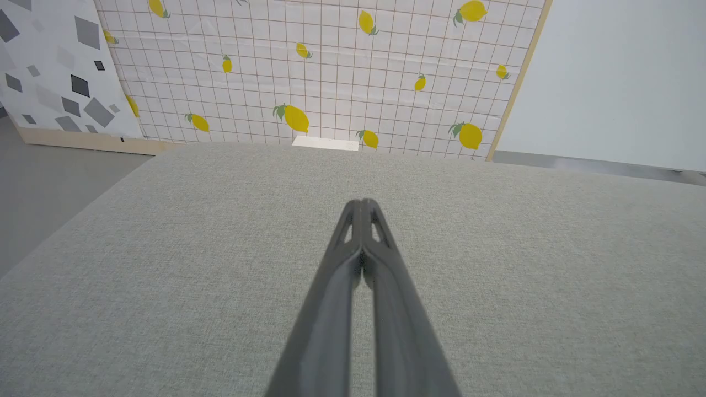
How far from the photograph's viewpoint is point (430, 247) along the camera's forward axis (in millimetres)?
253

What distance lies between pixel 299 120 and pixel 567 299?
0.856 m

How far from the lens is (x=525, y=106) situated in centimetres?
102.4

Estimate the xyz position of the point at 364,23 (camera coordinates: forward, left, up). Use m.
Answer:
(0.743, -0.034, 0.460)

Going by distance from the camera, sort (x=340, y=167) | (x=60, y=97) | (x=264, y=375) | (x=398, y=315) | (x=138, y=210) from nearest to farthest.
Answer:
(x=398, y=315)
(x=264, y=375)
(x=138, y=210)
(x=340, y=167)
(x=60, y=97)

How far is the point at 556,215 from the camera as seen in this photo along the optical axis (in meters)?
0.309

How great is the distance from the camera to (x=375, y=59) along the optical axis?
795 millimetres

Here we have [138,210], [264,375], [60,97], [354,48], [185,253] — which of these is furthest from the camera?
[60,97]

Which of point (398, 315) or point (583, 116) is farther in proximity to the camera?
point (583, 116)

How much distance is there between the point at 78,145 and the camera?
3.445 feet

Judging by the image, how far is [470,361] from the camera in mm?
175

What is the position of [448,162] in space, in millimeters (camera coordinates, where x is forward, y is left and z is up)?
(419, -152, 40)

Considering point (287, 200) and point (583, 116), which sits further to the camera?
point (583, 116)

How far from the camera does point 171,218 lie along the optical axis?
0.902 ft

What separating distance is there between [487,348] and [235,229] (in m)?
0.234

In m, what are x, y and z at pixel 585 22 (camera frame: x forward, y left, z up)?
(0.853, -0.781, 0.554)

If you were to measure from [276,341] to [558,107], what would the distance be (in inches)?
50.02

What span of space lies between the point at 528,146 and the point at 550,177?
86.9 cm

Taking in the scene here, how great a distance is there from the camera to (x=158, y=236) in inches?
9.99

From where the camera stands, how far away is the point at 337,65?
0.809 m

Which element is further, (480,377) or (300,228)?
(300,228)

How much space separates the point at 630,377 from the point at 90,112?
1460mm

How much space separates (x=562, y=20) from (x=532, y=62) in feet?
0.478
